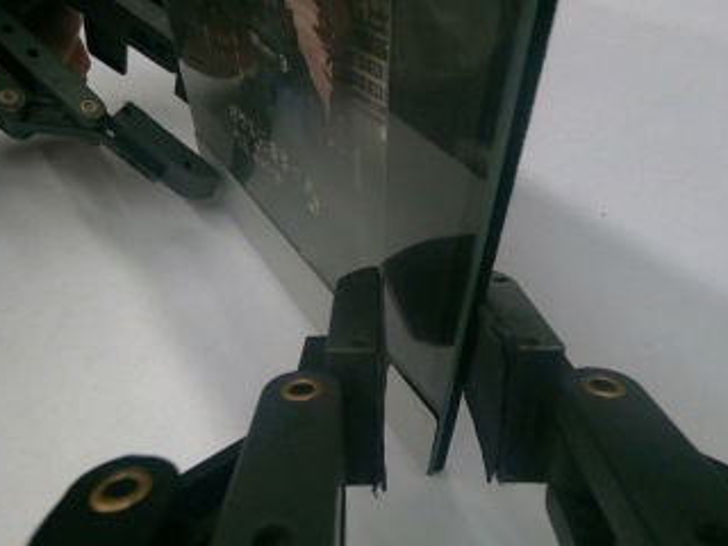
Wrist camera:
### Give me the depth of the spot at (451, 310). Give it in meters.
0.08

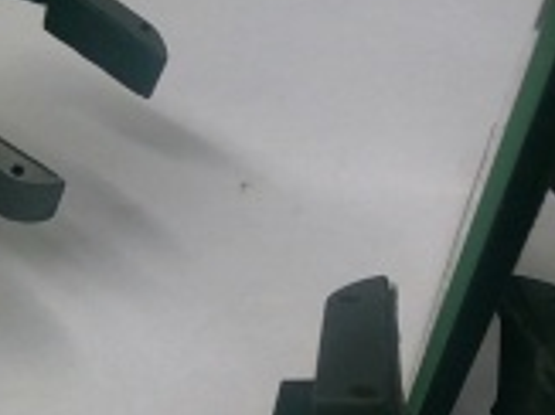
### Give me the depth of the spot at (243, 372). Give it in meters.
0.20

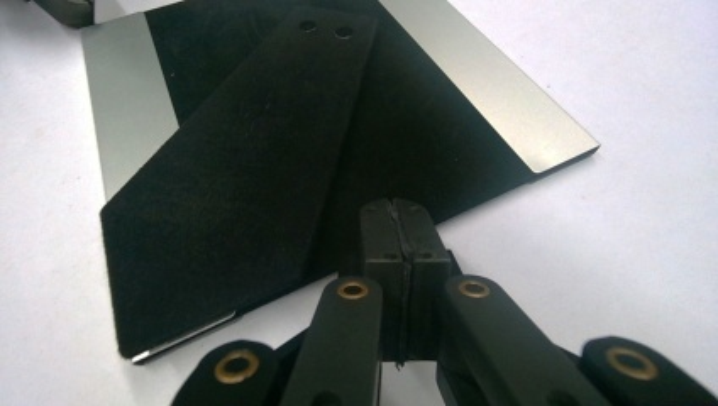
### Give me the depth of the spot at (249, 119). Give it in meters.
0.13

